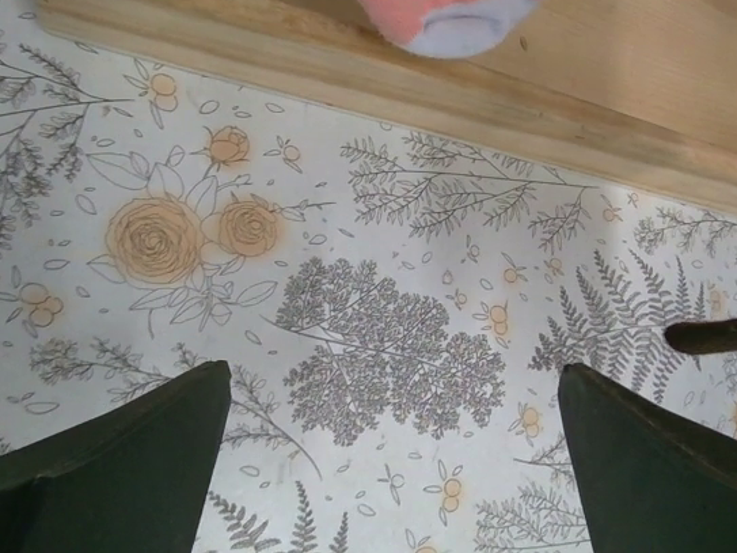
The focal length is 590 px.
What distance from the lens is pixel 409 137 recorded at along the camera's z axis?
0.32m

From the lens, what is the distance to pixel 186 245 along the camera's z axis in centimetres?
26.5

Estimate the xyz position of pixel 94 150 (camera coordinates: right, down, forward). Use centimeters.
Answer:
(-11.6, -5.3, 25.6)

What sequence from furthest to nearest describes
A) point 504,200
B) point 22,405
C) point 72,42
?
point 504,200 > point 72,42 > point 22,405

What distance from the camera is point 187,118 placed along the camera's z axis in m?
0.27

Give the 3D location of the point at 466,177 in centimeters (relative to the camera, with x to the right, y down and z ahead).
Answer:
(5.5, -5.5, 32.4)

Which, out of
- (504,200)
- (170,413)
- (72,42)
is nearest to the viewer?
(170,413)

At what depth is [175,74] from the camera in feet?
0.90

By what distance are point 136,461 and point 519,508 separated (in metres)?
0.26

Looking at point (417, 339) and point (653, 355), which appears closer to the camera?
point (417, 339)

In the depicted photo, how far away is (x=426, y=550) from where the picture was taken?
0.28 m

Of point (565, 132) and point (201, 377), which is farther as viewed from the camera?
point (565, 132)

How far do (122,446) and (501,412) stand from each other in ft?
0.81

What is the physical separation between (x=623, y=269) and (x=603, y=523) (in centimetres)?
27.3

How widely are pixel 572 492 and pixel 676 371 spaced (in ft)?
0.37

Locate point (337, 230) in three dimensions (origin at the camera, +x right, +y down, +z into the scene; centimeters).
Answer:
(-1.5, -2.3, 29.1)

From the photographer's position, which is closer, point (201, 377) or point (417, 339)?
point (201, 377)

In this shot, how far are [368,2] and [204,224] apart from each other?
0.12m

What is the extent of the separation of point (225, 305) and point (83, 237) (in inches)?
2.52

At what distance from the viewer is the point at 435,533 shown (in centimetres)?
28.6

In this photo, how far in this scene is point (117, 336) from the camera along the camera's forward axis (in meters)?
0.25

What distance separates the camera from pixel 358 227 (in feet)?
0.97

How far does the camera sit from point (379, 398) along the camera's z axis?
28.6 cm
